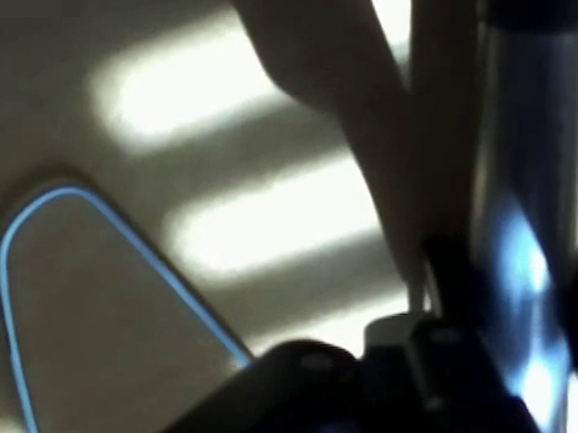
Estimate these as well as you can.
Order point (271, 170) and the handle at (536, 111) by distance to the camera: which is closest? The handle at (536, 111).
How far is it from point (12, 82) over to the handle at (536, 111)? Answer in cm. Roughly 9.7cm.
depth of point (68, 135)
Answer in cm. Roughly 17.4cm.
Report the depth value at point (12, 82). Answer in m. Roughly 0.172m.
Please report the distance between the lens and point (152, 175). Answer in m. Roughly 0.175m.
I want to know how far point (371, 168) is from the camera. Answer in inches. Roughly 6.7in.
